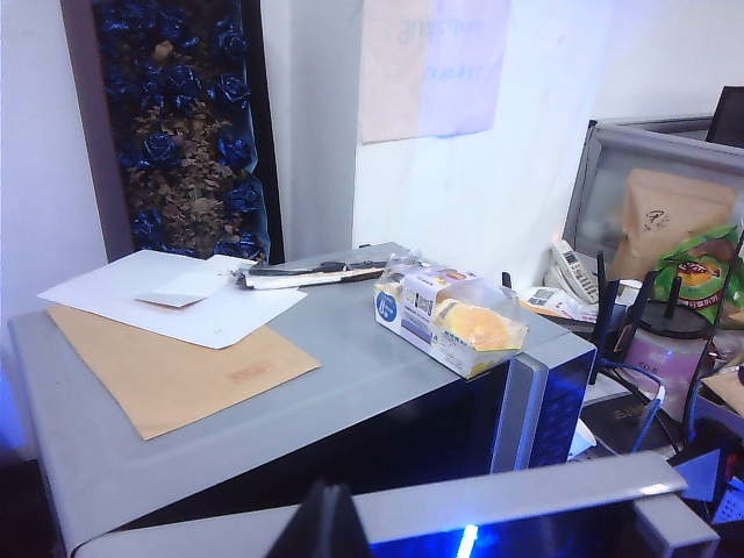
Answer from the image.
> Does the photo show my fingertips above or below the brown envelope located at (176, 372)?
Below
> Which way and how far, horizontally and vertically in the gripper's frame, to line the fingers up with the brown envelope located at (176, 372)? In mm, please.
Left by 154 millimetres; down by 184 millimetres
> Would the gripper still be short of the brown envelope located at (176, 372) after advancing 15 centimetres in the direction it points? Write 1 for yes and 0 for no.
1
